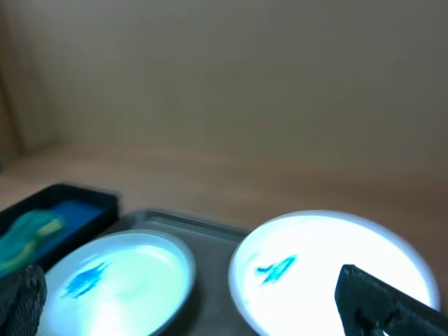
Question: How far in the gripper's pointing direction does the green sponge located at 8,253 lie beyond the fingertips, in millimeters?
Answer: approx. 257mm

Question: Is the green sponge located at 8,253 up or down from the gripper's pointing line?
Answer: down

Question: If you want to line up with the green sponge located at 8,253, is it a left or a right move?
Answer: left

